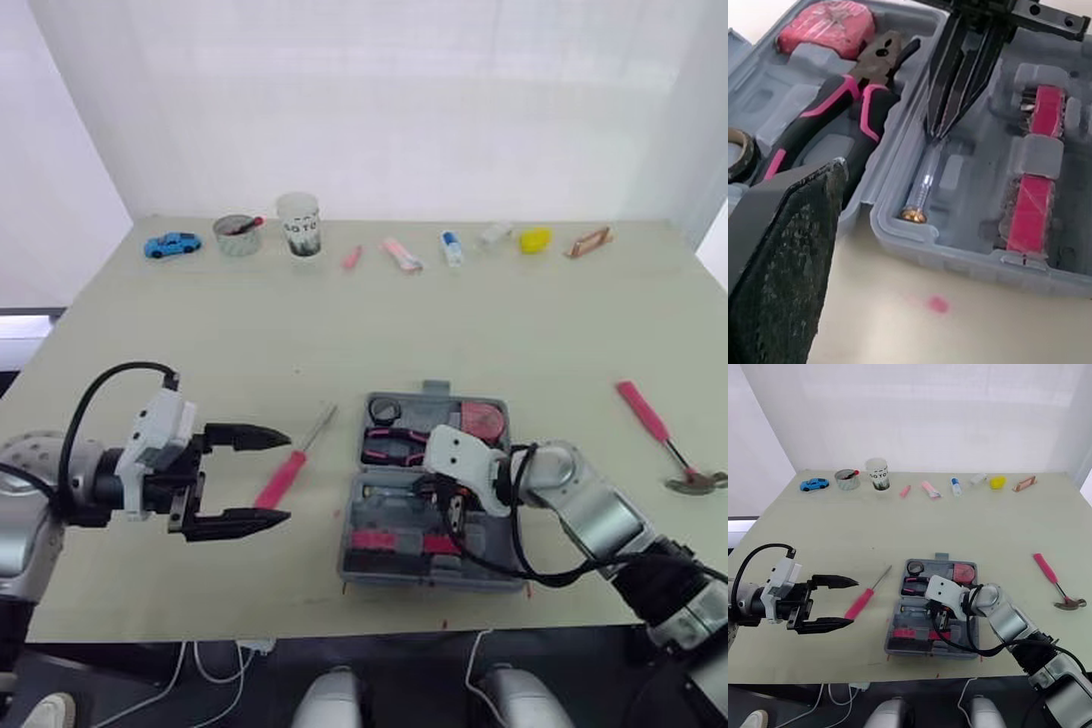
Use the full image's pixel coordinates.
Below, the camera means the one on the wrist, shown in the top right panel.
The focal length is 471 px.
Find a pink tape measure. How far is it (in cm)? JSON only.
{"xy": [824, 27], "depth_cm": 32.0}
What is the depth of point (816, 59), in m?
0.302
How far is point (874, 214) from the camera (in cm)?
22.4
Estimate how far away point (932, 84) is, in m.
0.266
